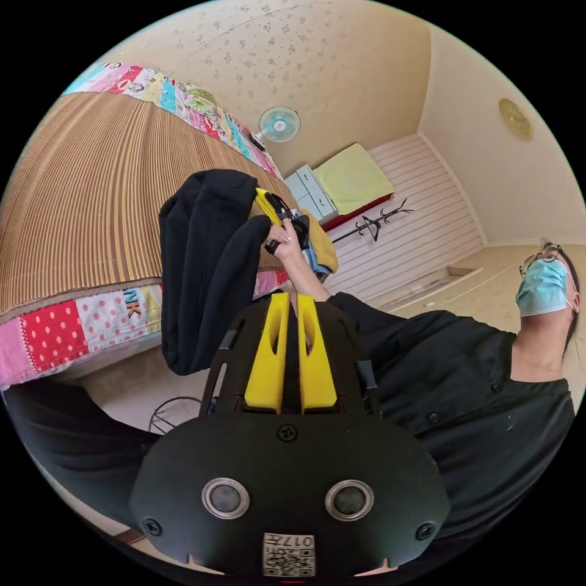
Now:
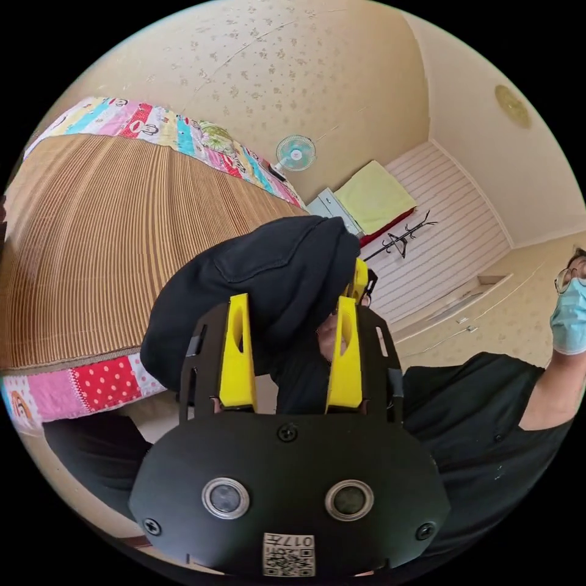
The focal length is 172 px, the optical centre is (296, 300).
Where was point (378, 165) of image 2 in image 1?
[361, 149]
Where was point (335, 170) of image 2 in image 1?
[317, 148]
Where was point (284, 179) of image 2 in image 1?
[263, 149]
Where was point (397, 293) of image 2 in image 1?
[365, 275]
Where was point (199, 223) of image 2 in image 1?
[171, 172]
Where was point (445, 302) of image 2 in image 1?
[412, 289]
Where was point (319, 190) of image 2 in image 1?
[298, 166]
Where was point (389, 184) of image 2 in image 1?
[369, 168]
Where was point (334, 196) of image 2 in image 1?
[312, 173]
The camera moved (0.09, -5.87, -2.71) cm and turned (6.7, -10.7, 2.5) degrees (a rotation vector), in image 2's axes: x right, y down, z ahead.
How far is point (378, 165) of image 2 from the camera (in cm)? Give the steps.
Same point in image 1: (361, 149)
Lens distortion: too large to triangulate
Depth by eye ≈ 196.1 cm
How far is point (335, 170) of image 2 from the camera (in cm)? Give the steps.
Same point in image 1: (317, 148)
Lens distortion: too large to triangulate
Depth by eye ≈ 201.5 cm
